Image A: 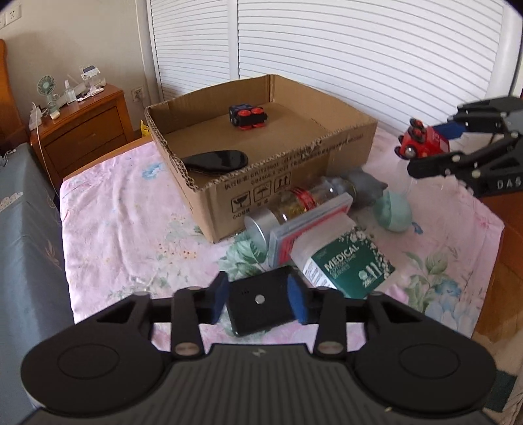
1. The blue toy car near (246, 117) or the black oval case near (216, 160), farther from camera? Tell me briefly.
The blue toy car.
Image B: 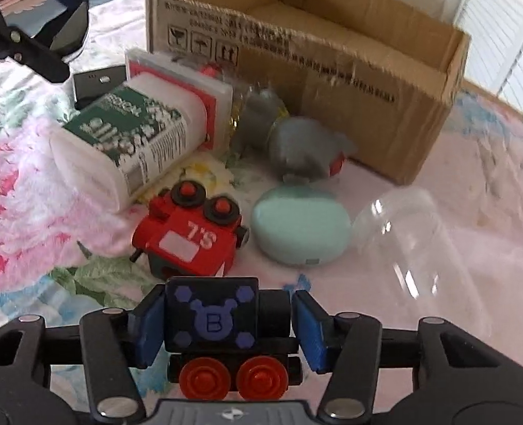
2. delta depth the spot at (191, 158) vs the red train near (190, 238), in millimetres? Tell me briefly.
About 74 mm.
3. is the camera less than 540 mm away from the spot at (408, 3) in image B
no
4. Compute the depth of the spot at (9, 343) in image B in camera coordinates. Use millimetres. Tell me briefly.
71 mm.
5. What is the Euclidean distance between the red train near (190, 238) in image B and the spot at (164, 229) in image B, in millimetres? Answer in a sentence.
That's roughly 14 mm.
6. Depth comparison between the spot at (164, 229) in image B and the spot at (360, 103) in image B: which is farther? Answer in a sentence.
My answer is the spot at (360, 103) in image B.
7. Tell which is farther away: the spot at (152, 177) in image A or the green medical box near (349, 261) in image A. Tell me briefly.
The spot at (152, 177) in image A, I'd say.
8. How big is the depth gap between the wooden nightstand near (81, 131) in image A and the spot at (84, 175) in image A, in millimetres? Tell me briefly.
About 464 mm further away.
